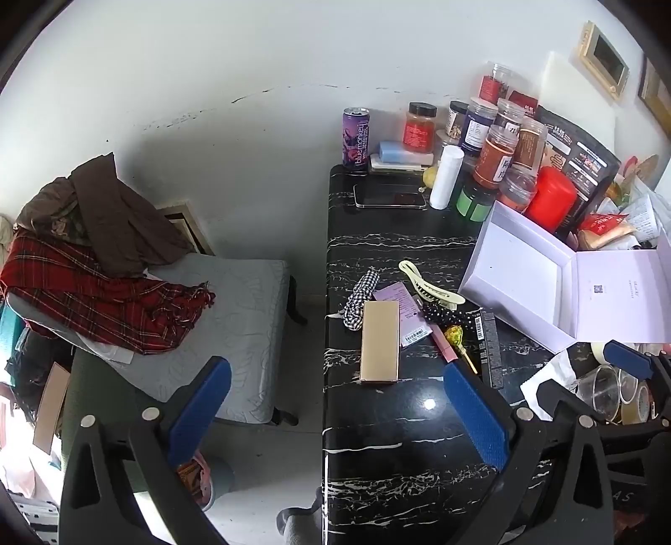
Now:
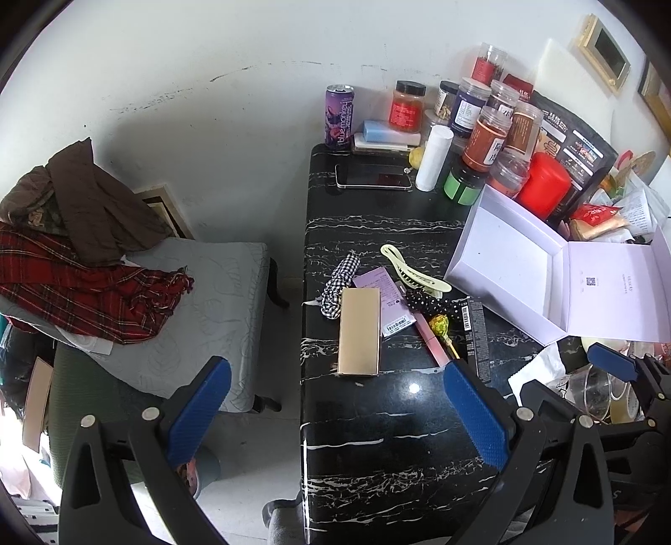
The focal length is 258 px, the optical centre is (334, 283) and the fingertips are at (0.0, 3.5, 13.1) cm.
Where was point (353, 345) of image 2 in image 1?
[374, 354]
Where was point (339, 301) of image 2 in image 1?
[361, 314]
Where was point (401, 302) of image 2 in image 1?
[418, 314]
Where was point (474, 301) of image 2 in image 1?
[486, 312]
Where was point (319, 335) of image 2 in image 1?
[342, 345]
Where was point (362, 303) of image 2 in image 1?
[383, 315]
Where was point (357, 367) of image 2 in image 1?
[378, 374]
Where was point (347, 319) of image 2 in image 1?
[368, 330]
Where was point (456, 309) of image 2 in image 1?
[469, 320]
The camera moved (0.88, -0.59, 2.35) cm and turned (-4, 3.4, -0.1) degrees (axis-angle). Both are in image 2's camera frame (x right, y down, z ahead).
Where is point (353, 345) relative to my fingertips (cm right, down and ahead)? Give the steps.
In image 1: (374, 354)
Lens distortion: too large to triangulate
Estimated depth ~ 27.4 cm
Right of the camera = (x - centre x) * depth / focal length = (353 - 334) * 27.4 / 258 = 2.0 cm
Down from the camera = (y - centre y) * depth / focal length = (345 - 283) * 27.4 / 258 = 6.6 cm
Offset = (right, down, depth) - fingertips = (2.0, 6.6, 27.4) - (0.0, 3.5, 13.1) = (2.0, 3.1, 14.3) cm
Between the fingers? no
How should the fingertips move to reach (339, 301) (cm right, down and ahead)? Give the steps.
In image 1: (361, 314)
Lens distortion: small
With the camera's turn undone = (361, 314) rotated by (4, -3.4, 0.1) degrees = (345, 296)
Parallax in x = 345 - 339 = 6 px, too small to triangulate
Estimated depth ~ 31.3 cm
Right of the camera = (x - centre x) * depth / focal length = (339 - 334) * 31.3 / 258 = 0.6 cm
Down from the camera = (y - centre y) * depth / focal length = (301 - 283) * 31.3 / 258 = 2.2 cm
Offset = (right, down, depth) - fingertips = (0.6, 2.2, 31.3) - (0.0, 3.5, 13.1) = (0.6, -1.3, 18.2) cm
Between the fingers? no
